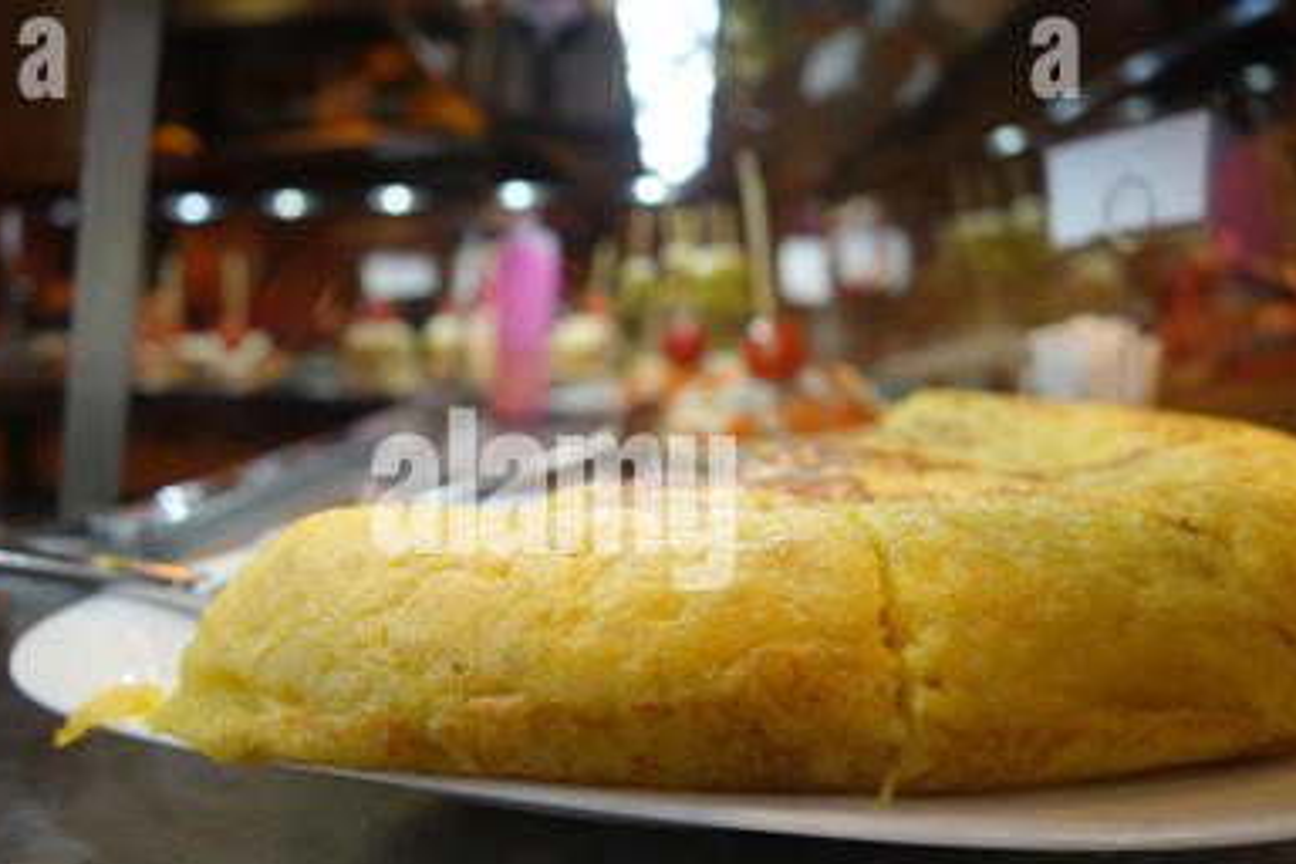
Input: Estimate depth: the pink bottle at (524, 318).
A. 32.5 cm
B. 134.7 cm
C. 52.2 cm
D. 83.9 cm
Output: B. 134.7 cm
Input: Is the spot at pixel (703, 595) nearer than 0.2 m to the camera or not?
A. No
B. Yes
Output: A. No
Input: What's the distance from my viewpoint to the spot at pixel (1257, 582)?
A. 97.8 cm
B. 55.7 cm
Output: B. 55.7 cm
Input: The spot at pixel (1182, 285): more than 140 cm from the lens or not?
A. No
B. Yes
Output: A. No
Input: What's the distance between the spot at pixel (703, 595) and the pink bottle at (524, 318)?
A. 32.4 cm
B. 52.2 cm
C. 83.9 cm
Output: C. 83.9 cm
